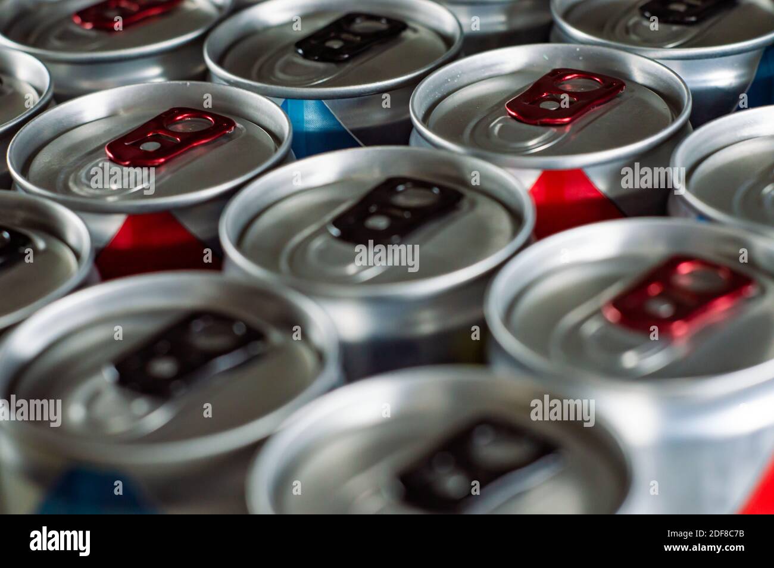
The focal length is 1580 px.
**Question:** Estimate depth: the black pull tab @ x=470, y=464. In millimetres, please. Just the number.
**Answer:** 217

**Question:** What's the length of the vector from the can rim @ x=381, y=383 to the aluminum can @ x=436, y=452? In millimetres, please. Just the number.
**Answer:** 14

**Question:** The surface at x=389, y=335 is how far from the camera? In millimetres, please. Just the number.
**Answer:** 242

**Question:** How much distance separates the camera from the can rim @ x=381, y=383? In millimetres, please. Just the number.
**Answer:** 227

